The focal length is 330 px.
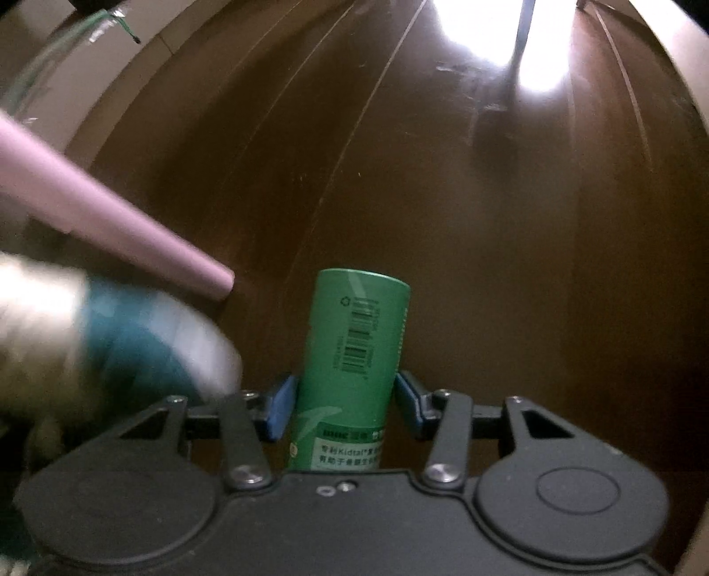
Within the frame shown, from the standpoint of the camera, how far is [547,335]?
293 mm

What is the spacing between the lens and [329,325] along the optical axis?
12.8 centimetres

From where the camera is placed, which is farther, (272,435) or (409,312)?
(409,312)

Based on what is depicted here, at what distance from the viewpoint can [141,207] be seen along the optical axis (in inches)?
16.65

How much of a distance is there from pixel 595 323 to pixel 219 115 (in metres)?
0.592

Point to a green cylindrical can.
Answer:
(355,355)

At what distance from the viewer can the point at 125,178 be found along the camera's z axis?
452mm

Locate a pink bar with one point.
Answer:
[115,222]

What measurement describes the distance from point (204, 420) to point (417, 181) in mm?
343

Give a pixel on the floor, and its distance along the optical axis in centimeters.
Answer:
[488, 222], 33.1 centimeters

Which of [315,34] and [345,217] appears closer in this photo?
[345,217]

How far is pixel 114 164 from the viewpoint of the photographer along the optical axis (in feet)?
1.551

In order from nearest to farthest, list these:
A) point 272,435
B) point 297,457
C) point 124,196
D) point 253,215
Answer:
point 272,435 → point 297,457 → point 253,215 → point 124,196

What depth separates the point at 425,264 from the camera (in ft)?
1.087

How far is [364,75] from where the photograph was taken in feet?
1.349

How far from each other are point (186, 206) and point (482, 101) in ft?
1.442

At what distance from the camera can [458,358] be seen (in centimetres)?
30.4

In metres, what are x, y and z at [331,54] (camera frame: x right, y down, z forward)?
(-0.027, -0.416, 0.436)

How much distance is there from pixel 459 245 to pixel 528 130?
21.5 centimetres

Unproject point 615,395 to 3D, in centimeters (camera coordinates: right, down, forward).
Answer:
(29.2, 10.0, 26.0)
